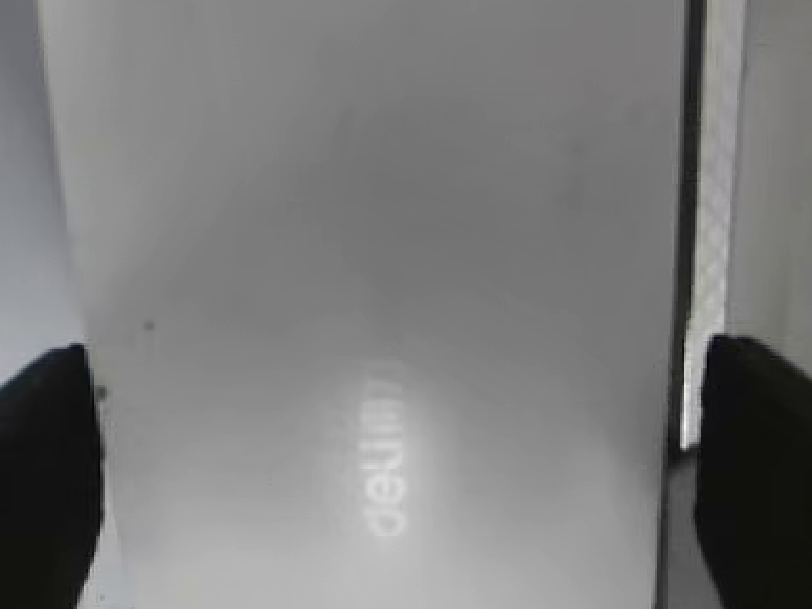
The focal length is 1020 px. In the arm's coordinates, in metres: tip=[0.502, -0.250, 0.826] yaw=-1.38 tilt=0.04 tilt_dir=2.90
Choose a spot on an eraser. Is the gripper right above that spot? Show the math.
Eraser: at (392, 402)
Where the gripper would land: (396, 411)
Error right in the picture ~ -0.001 m
Error up in the picture ~ 0.005 m
Picture right, in the arm's axes = (cos(yaw), sin(yaw)) = (cos(-1.38), sin(-1.38)) = (0.190, -0.982)
Picture up, in the arm's axes = (-sin(yaw), cos(yaw)) = (0.982, 0.190)
Move = error right * picture right + error up * picture up = -0.001 * (0.190, -0.982) + 0.005 * (0.982, 0.190) = (0.005, 0.002) m
Target = tip + move = (0.502, -0.250) + (0.005, 0.002) = (0.507, -0.248) m
Length of the move = sqrt(0.005**2 + 0.002**2) = 0.005 m
Lined up (within 0.02 m)? 0.005 < 0.02, so yes
